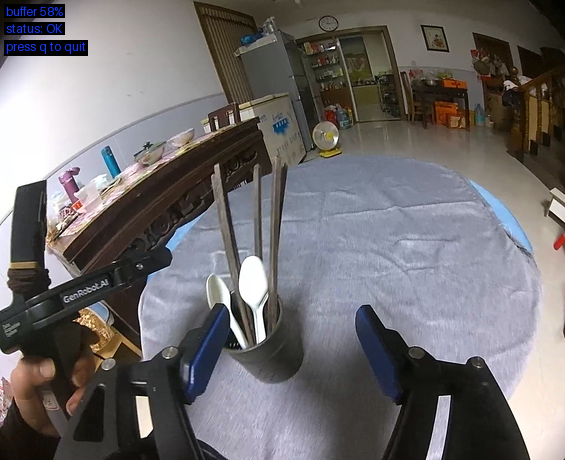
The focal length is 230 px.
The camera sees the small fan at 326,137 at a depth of 257 centimeters.
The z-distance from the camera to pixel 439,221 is 37 centimeters.
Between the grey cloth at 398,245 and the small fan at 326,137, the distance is 251 centimeters.
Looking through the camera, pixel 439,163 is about 189 centimeters away.
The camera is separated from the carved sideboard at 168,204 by 61 centimeters.
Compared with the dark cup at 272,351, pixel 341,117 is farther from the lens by 348 centimeters.
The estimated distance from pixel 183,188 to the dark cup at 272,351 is 61 centimeters.
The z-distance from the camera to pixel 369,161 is 69 centimeters.
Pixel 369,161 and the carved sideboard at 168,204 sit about 64 centimeters from each other.
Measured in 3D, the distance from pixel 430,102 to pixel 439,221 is 418 centimeters.
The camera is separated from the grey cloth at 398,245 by 36 centimeters.
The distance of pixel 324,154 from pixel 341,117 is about 152 centimeters.
